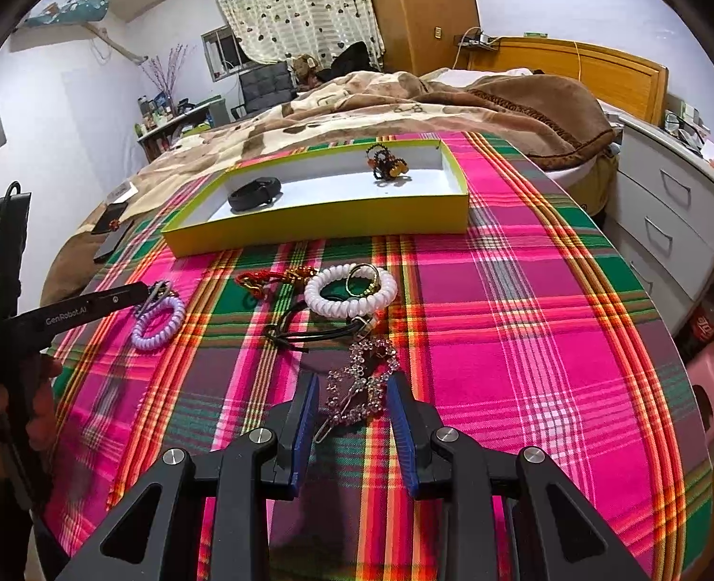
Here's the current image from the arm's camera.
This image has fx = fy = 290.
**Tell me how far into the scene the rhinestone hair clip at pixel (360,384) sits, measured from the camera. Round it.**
I'd say 5 in.

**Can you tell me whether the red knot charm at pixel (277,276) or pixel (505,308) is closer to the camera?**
It looks like pixel (505,308) is nearer.

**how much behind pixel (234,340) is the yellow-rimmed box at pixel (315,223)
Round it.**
Around 2 in, I think.

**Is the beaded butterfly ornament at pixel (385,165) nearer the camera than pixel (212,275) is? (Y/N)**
N

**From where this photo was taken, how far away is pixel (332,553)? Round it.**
About 3 in from the camera.

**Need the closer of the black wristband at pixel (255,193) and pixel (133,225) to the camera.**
That's the black wristband at pixel (255,193).

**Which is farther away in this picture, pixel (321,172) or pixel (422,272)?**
It would be pixel (321,172).

